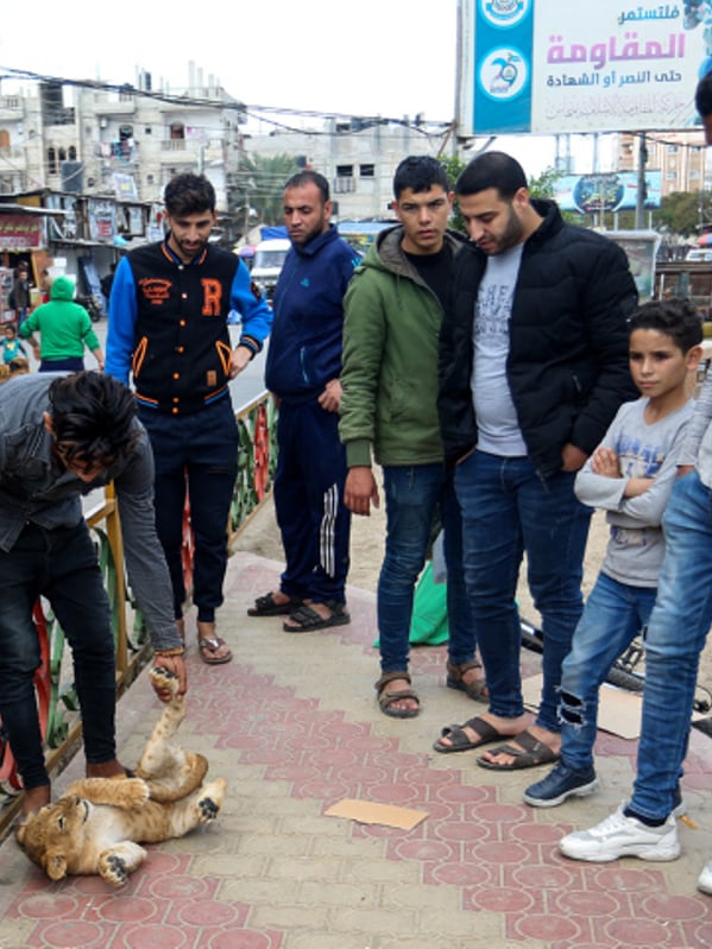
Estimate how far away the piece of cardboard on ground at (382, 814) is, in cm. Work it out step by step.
Opposite edges: (330, 806), (423, 821)
Physical span ≈ 27.9 cm
Apparent span = √((423 - 330)² + (821 - 806)²) = 94 px
Focal length ≈ 1090 px
Depth = focal length × physical span / apparent span = 1090 × 27.9 / 94 = 323.5 cm
